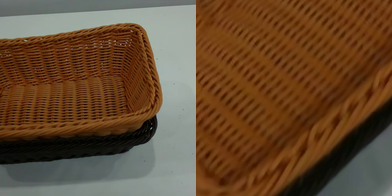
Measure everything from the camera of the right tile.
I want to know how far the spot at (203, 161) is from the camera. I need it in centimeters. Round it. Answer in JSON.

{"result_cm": 47}

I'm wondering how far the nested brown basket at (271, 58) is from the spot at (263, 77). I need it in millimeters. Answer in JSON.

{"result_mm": 21}

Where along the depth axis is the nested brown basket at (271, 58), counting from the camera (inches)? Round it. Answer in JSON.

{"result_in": 21}

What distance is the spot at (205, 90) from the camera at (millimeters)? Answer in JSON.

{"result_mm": 505}

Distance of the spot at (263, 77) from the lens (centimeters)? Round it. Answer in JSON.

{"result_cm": 51}

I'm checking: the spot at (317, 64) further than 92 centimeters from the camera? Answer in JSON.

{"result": false}

